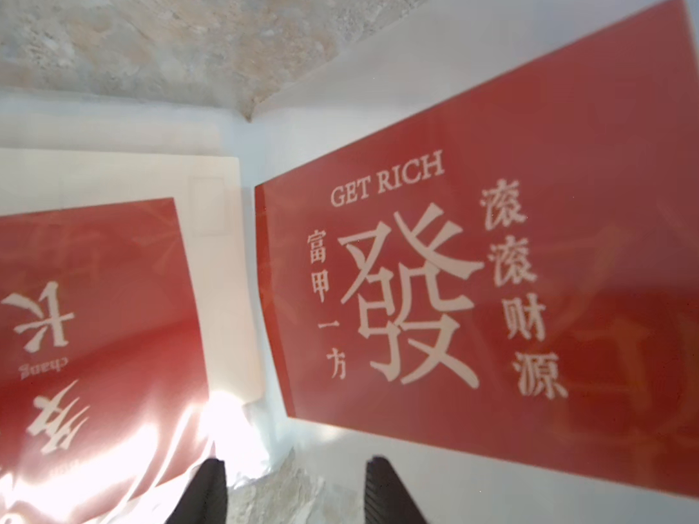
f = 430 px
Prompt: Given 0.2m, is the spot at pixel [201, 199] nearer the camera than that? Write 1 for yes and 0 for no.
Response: 1

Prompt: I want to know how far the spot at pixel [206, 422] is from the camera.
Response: 0.16m

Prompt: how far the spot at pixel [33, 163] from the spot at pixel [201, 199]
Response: 0.06m

